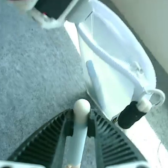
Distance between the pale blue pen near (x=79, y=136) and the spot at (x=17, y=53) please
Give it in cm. 28
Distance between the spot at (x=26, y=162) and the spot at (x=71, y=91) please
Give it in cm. 28
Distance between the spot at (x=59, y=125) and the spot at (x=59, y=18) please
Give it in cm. 8
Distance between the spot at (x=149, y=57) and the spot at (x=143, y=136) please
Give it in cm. 26
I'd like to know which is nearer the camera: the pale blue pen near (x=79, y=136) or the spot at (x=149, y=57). pale blue pen near (x=79, y=136)
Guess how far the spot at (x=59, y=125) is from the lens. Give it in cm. 11
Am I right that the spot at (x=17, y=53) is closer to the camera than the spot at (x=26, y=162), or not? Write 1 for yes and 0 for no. 0
